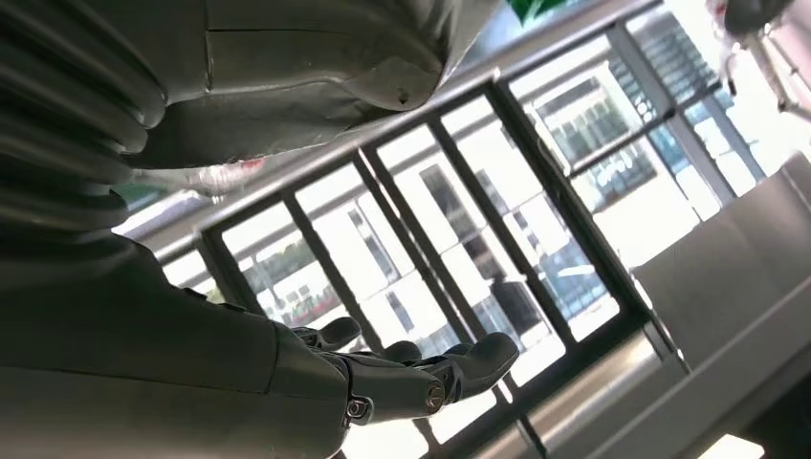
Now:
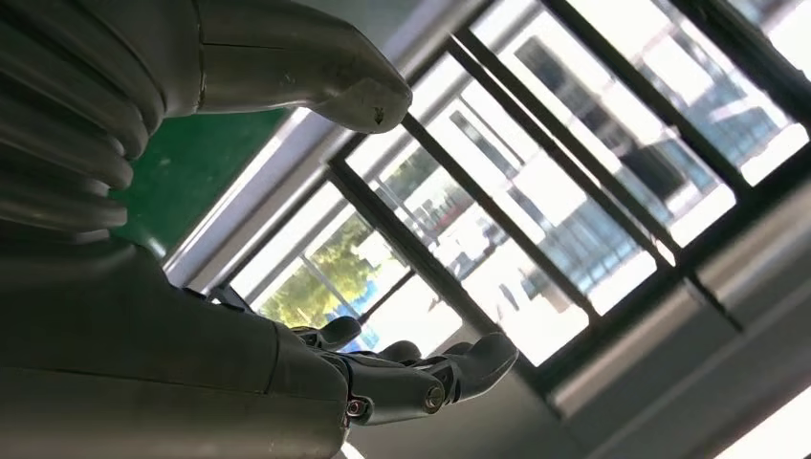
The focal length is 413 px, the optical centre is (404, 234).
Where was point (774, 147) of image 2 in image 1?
[594, 312]
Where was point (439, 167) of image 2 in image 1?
[316, 261]
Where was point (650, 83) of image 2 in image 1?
[512, 235]
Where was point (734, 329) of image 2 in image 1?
out of view
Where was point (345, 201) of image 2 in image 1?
[208, 272]
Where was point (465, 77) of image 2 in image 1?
[362, 187]
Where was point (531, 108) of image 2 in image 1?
[414, 230]
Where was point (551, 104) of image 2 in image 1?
[432, 229]
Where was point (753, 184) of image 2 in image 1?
[577, 339]
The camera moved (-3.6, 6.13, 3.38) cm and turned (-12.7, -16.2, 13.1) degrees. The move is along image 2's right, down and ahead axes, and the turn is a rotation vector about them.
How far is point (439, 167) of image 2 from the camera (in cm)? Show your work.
Same point in image 1: (316, 261)
Lens distortion: small
Corrected for the turn = (316, 261) rotated by (12.7, 16.2, -13.1) degrees = (431, 175)
Disparity in x = 431 - 439 = -8 px, too small to triangulate
Depth by eye ≈ 268.4 cm
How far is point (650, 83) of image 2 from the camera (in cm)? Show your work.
Same point in image 1: (512, 235)
Lens distortion: small
Corrected for the turn = (512, 235) rotated by (12.7, 16.2, -13.1) degrees = (642, 92)
Disparity in y = 92 - 83 = 9 px, too small to triangulate
Depth by eye ≈ 256.6 cm
